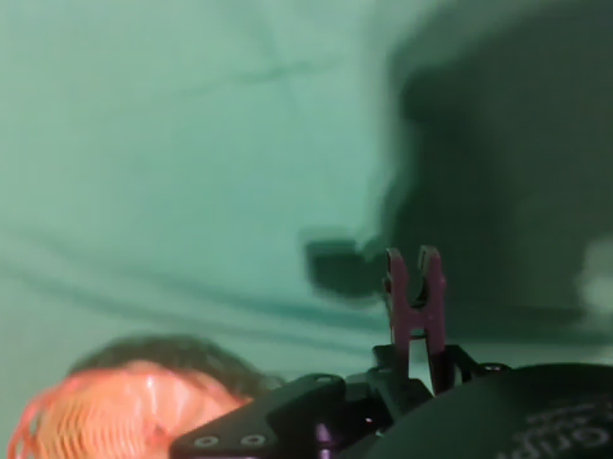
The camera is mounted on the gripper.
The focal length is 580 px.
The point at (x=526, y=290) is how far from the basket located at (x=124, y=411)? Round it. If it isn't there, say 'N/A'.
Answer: 22 cm
